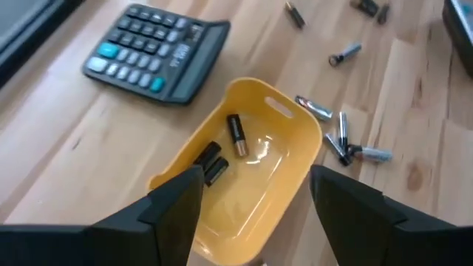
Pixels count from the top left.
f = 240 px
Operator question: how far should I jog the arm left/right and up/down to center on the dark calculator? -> Left by 0.109 m and up by 0.045 m.
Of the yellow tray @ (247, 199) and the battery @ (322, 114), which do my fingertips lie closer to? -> The yellow tray.
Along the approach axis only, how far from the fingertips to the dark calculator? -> About 0.186 m.
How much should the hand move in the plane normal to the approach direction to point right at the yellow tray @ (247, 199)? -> Left by 0.001 m and down by 0.095 m.
